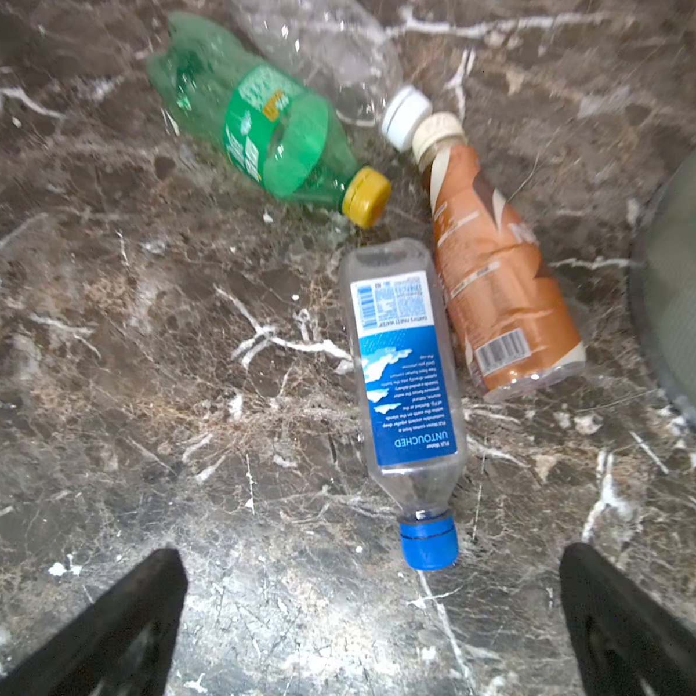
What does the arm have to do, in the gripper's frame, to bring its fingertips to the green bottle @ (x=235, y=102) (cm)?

7.3 centimetres to the left, then 10.3 centimetres up, then 18.8 centimetres forward

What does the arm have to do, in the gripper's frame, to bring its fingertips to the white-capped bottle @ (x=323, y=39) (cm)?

2.6 centimetres to the left, then 13.8 centimetres up, then 23.7 centimetres forward

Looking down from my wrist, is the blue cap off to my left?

no

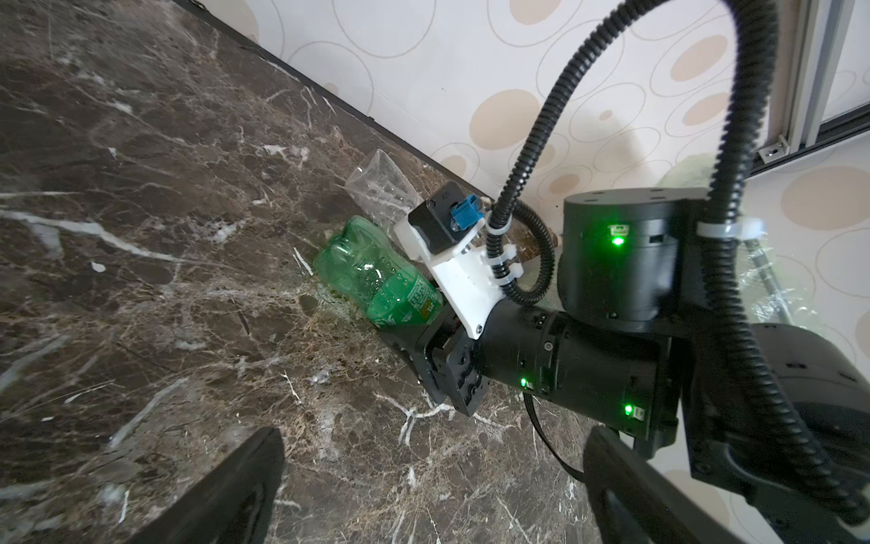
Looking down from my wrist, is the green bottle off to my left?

yes

